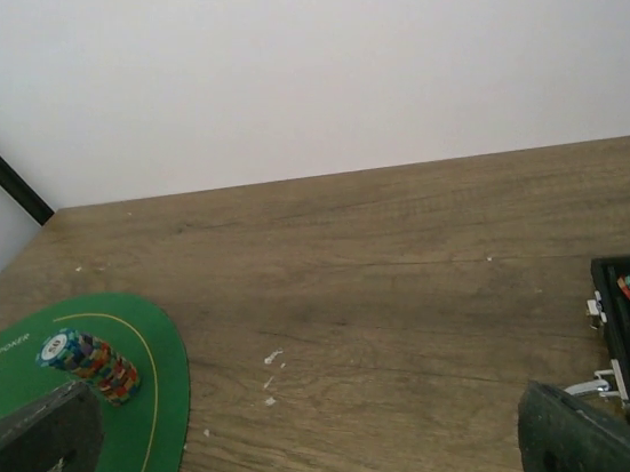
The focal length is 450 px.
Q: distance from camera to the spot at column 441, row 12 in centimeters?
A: 44.3
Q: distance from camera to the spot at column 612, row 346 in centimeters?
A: 29.7
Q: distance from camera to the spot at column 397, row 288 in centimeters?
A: 43.5
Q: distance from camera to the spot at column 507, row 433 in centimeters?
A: 30.6
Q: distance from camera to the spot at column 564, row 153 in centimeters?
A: 48.9
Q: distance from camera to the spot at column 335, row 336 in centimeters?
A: 41.9
